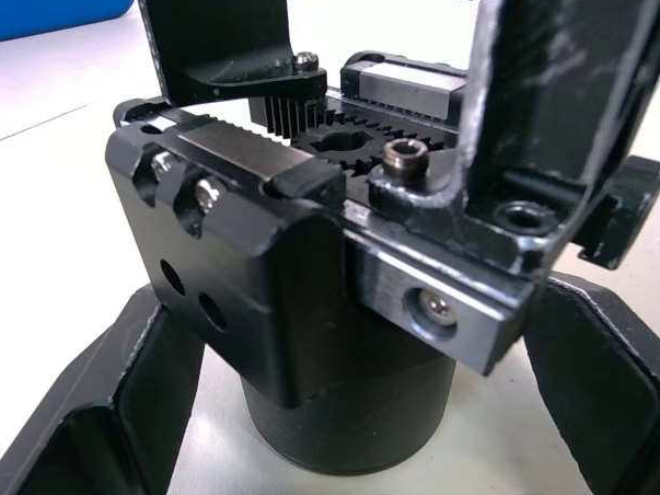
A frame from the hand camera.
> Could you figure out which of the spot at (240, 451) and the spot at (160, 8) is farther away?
the spot at (240, 451)
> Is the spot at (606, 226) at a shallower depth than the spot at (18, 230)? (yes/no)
yes
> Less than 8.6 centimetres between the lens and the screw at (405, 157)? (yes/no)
yes
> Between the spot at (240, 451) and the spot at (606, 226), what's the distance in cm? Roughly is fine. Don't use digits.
eight centimetres
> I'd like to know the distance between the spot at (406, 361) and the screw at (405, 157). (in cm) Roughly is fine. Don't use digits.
three centimetres
